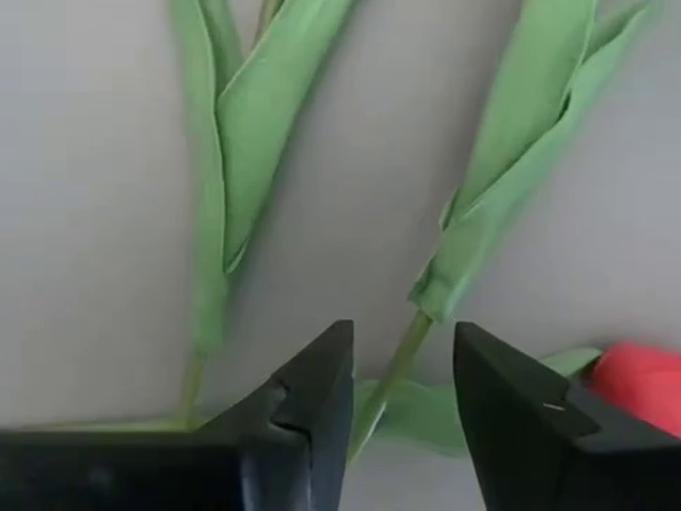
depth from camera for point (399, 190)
11.7 cm
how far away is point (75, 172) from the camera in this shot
11.3 cm
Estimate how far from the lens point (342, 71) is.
10.9 cm
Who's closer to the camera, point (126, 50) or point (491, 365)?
point (491, 365)
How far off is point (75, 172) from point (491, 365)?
10.4 cm
